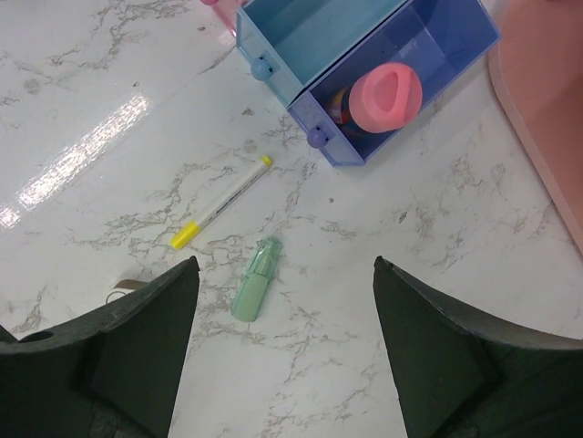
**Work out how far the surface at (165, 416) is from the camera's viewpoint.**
~11.0 cm

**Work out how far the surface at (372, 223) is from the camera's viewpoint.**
~37.2 cm

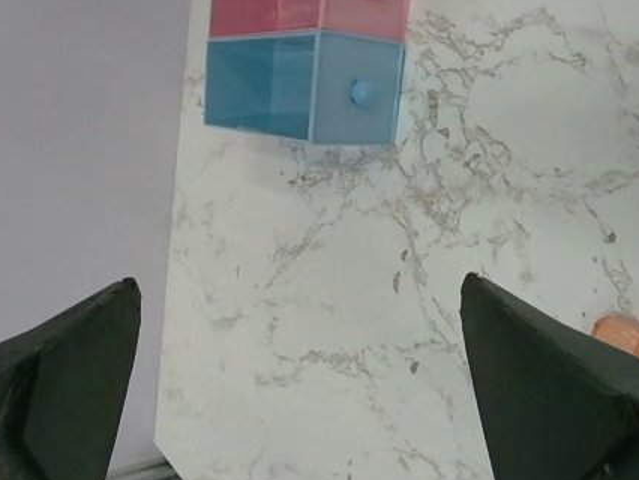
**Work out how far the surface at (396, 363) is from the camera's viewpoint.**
~43.6 cm

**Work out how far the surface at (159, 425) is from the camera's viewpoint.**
~78.2 cm

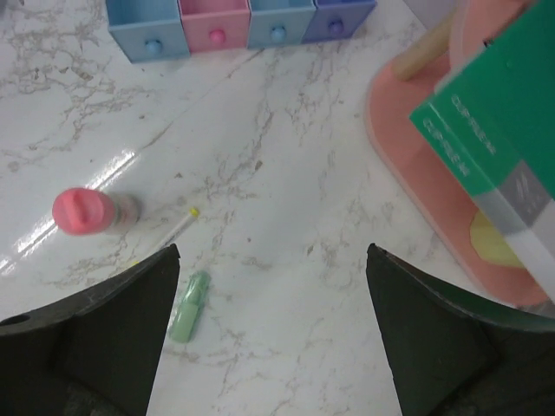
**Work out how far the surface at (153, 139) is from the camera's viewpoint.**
~41.7 cm

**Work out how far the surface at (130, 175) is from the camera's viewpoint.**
~41.1 cm

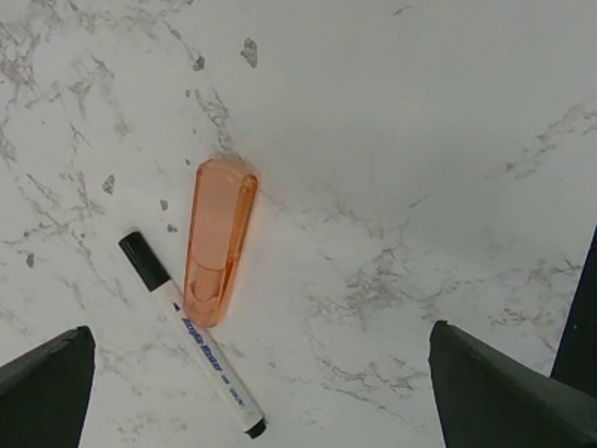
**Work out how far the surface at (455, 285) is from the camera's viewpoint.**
~23.9 cm

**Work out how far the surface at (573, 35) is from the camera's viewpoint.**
~19.7 cm

